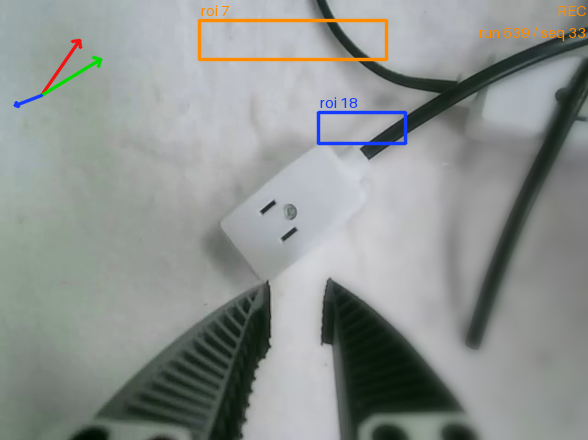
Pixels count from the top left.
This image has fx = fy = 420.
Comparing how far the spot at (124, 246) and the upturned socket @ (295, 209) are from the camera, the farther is the spot at (124, 246).
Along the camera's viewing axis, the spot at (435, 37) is 13.8 centimetres out.
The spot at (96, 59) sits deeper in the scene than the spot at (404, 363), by 5.8 centimetres.
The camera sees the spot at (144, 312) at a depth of 15.4 centimetres.
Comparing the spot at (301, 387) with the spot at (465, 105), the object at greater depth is the spot at (301, 387).
